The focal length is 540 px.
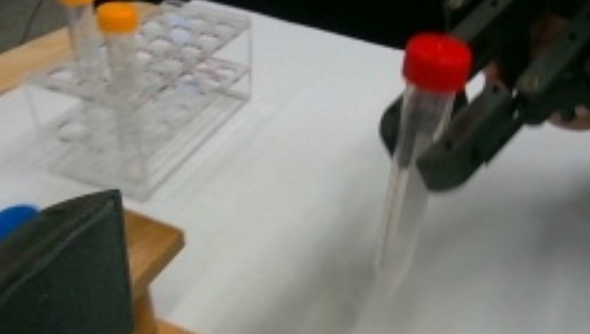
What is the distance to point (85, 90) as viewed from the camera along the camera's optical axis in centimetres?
33.8

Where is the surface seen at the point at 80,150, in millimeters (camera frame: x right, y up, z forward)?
(-154, 11, 406)

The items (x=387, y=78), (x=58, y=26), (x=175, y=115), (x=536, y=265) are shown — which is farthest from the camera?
(x=58, y=26)

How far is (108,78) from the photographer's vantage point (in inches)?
14.02

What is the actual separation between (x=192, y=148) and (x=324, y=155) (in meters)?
0.10

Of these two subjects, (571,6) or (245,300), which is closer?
(571,6)

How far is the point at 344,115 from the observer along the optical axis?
46.5 cm

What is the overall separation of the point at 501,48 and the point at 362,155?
0.20 meters

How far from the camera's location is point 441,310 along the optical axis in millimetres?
298

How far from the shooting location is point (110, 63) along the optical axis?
0.33 m

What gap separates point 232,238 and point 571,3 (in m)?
0.23

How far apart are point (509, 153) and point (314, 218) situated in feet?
0.59

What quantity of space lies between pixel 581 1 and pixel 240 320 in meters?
0.22

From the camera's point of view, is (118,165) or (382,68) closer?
(118,165)

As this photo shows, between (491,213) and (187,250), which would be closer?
(187,250)

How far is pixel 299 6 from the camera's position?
1.13 metres

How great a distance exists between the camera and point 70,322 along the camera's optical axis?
73 mm

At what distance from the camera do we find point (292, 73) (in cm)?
52.2

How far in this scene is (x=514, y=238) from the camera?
0.35 meters

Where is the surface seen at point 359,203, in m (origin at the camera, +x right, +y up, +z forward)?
(0.045, -0.025, 0.372)

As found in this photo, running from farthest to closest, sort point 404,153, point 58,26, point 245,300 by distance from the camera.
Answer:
point 58,26 > point 245,300 > point 404,153

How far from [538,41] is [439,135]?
0.09 metres

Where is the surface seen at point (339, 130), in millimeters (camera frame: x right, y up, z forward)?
(38, 29, 445)
